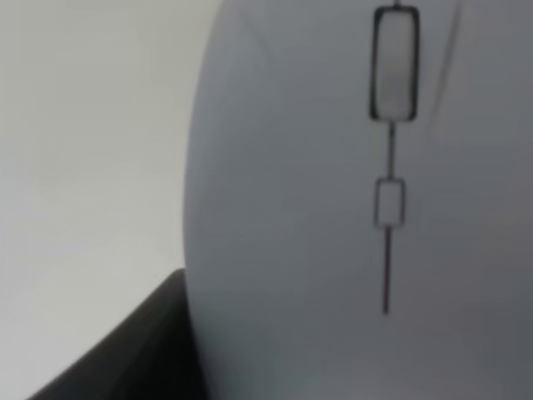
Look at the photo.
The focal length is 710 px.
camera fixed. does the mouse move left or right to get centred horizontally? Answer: left
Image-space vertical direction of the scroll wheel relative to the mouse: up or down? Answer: up
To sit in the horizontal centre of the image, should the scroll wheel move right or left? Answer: left
